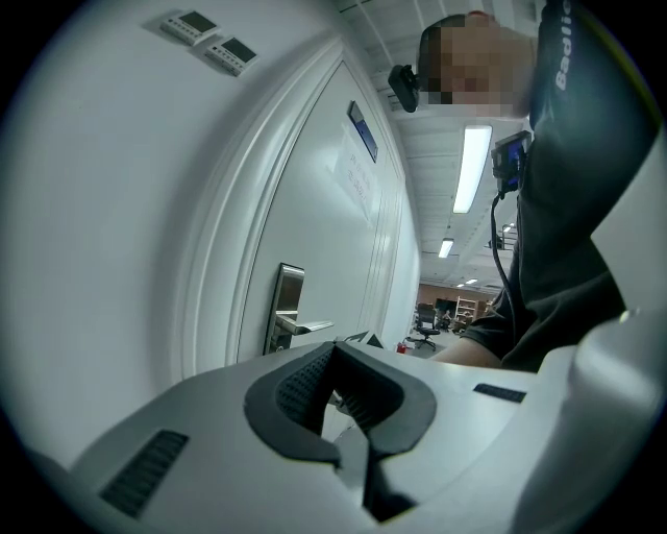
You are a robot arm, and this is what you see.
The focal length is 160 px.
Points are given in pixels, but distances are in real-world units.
So how far is the spot at [425, 190] from the spot at [267, 245]?
=> 2235 mm.
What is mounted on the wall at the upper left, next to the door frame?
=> Two small white panels with dark screens
Range to the spot at [408, 156]?
=> 1377 mm.
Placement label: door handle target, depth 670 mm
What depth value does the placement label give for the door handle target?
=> The label gives a depth of 670 mm for the door handle target.
What distance is the spot at [431, 138] from the camera at?
=> 1063 mm.
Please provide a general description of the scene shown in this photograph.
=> The fisheye view shows a gripper in the foreground, facing a pale door with a metal handle set in a white wall. On the right, a person in dark clothing with a blurred face leans into view. Behind them, an indoor workspace with ceiling lights, an office chair and shelving can be seen.
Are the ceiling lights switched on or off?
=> Switched on
I'd like the distance from the camera to the point at [287, 302].
=> 338 mm.
